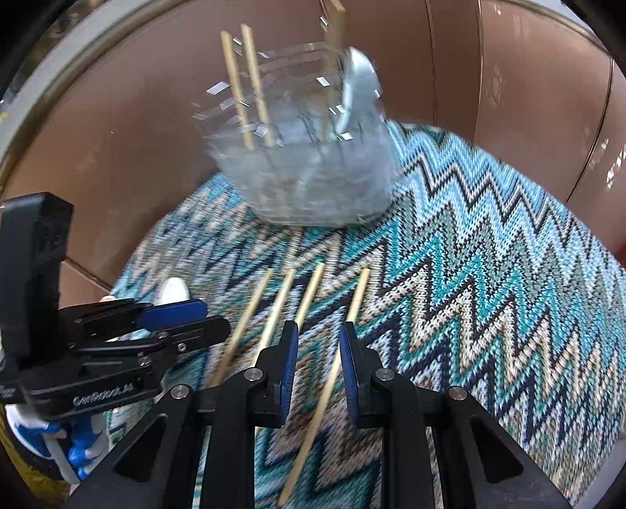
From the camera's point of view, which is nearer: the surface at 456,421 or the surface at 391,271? the surface at 456,421
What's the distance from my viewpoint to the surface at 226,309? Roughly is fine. approximately 204 mm
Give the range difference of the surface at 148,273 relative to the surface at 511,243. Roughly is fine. approximately 95 mm
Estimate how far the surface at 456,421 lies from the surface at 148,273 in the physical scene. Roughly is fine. approximately 337 mm
